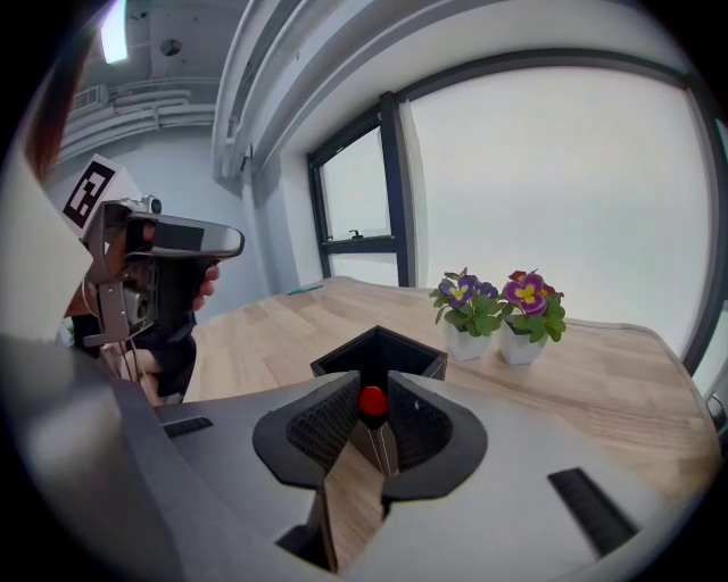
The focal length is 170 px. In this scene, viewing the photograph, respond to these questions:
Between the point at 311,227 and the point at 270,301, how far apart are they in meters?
0.982

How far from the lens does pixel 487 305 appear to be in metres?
0.213

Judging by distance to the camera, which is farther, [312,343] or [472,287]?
[312,343]

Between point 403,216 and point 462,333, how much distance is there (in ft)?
2.510

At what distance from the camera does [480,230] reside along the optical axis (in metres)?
0.701

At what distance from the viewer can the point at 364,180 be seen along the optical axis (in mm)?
1042

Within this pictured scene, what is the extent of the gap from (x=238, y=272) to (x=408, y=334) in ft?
7.158

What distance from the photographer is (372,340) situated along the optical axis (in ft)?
0.603

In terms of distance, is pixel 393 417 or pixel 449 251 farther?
pixel 449 251

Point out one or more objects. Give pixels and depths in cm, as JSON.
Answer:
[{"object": "red cap", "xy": [372, 401], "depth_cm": 9.9}, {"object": "pen holder", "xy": [383, 354], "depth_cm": 18.9}]

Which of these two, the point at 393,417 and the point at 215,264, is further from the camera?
the point at 215,264

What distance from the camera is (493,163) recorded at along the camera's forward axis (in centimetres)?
55.4

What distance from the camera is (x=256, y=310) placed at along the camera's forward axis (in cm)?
61.4

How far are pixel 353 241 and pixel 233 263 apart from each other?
1.542 m

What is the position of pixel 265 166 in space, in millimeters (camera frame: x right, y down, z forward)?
(-1165, -1339, 1462)

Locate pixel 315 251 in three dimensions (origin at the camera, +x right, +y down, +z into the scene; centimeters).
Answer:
(-52.9, -34.6, 154.1)

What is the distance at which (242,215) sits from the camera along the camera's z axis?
1.695 meters

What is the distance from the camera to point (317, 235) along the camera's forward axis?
1.518 metres
